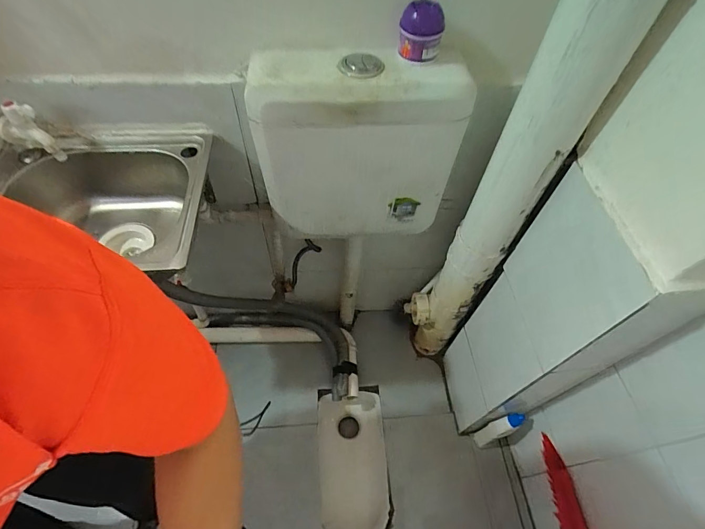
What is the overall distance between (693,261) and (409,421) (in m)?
0.953

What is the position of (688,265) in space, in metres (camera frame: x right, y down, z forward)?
(0.396, 0.002, 0.449)

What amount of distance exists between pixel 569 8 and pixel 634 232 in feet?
1.000

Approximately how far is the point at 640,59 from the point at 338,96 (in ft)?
1.308

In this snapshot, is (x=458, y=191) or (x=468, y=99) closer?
(x=468, y=99)

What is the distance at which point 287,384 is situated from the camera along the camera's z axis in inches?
49.17

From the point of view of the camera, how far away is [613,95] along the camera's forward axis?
531 mm

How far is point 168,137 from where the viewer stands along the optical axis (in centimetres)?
72.1

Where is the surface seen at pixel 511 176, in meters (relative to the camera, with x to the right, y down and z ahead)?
(0.280, -0.154, 0.673)

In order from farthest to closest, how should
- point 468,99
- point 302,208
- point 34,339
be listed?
point 302,208
point 468,99
point 34,339

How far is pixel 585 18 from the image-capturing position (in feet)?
1.481

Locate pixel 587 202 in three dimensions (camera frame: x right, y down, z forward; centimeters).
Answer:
(37.7, -9.9, 61.2)

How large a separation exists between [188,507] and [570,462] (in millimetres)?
862

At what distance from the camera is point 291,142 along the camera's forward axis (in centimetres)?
65.6

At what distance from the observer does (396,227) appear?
878 mm

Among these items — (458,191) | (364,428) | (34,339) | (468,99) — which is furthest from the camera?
(364,428)

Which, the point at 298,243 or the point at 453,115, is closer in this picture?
the point at 453,115

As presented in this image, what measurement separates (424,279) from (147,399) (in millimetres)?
1065

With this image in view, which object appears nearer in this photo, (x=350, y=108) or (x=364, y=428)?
(x=350, y=108)

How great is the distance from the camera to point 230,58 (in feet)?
2.048

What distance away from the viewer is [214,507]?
1.242 ft

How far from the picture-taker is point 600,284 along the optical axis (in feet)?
2.129

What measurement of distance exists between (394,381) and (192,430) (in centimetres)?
108.9
